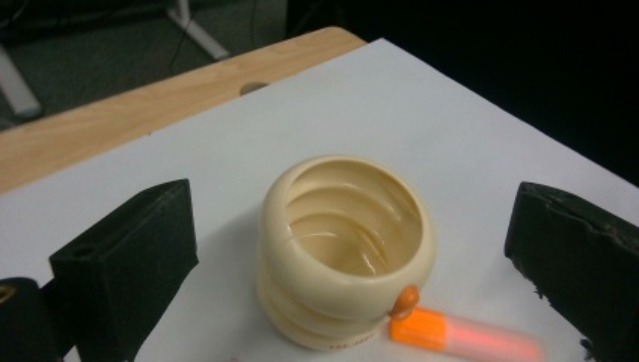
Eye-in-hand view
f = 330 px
### In the actual world, the point at [155, 68] is how far from the small orange nub at [406, 300] in cm?
Roughly 150.6cm in a straight line.

### dist the point at [596, 246] to the point at [525, 147] in cm?
The distance is about 42.2cm.

### how far away is the small orange nub at [406, 300] from the camera in this shot
I need it in cm.
16.1cm from the camera.

### Estimate the distance from the camera to the point at [297, 70]. I need it in cm.
Its depth is about 47.5cm.

### Compute the depth of the point at [207, 56] in camera coordinates. I need it in cm.
Close to 148.6cm.

